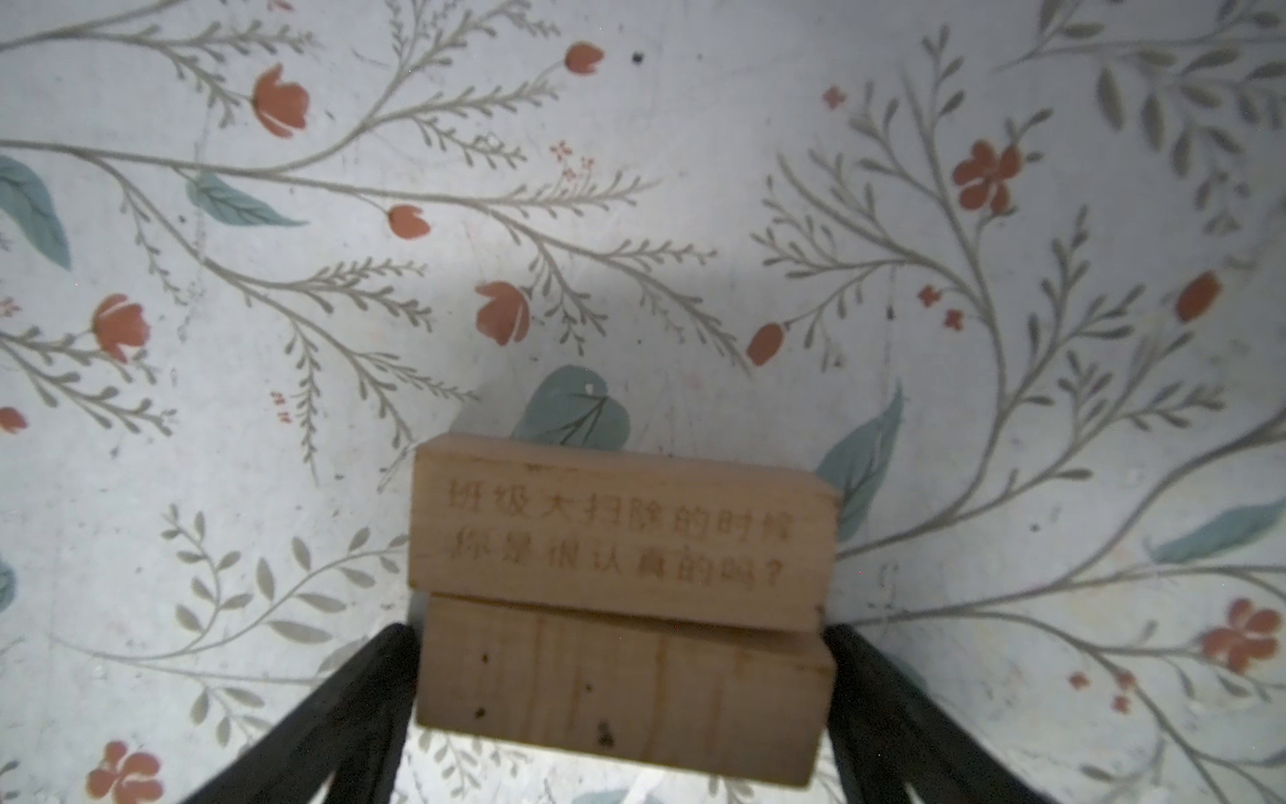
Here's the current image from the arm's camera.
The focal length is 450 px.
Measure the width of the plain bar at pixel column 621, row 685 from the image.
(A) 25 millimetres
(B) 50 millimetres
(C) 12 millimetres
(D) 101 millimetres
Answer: A
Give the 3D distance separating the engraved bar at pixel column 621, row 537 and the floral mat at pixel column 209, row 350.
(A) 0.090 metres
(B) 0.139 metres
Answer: A
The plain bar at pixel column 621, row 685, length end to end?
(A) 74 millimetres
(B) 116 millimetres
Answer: A
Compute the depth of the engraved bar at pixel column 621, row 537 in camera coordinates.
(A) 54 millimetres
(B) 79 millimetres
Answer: B
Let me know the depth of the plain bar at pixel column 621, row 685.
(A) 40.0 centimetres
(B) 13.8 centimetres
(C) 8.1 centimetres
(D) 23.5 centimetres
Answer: C
